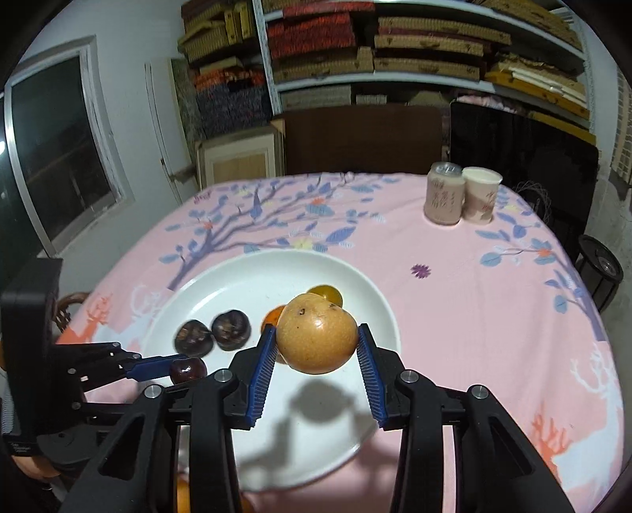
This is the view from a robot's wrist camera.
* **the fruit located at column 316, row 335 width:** 37 millimeters
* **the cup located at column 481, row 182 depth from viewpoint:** 299 millimeters
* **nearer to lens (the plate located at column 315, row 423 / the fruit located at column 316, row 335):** the fruit
